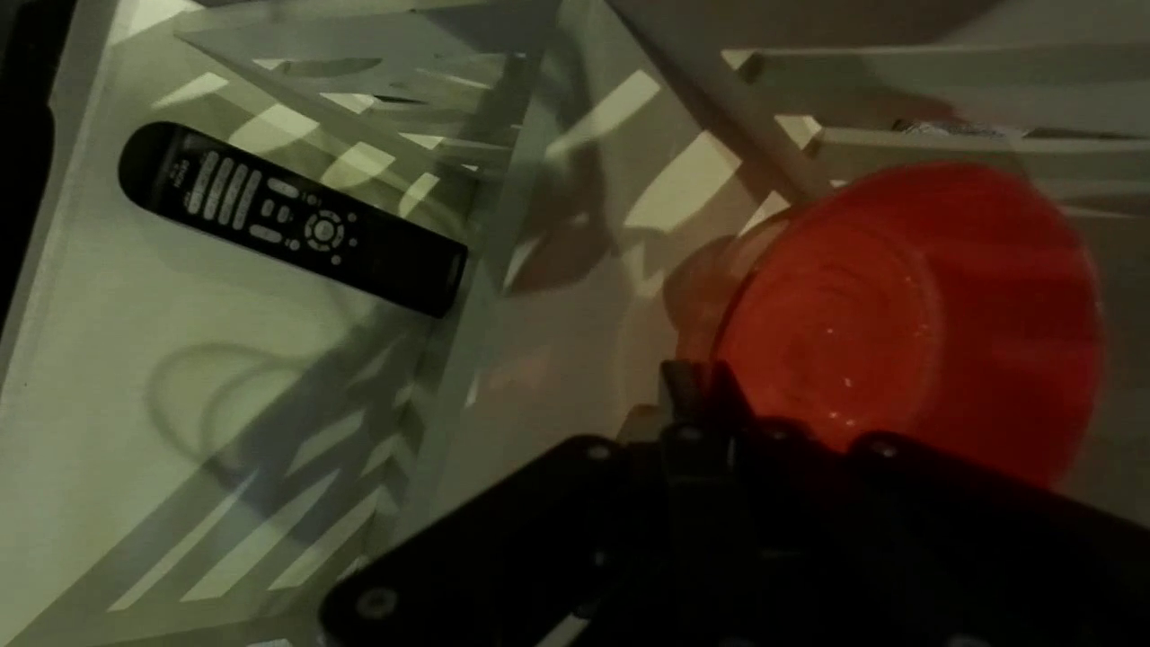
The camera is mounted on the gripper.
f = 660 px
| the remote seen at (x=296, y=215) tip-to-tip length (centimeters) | 23.2 |
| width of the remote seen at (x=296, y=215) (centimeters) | 5.2 |
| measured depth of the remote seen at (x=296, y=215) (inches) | 16.0 |
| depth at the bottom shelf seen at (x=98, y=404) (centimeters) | 38.0 |
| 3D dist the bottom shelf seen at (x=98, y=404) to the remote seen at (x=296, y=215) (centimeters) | 15.6 |
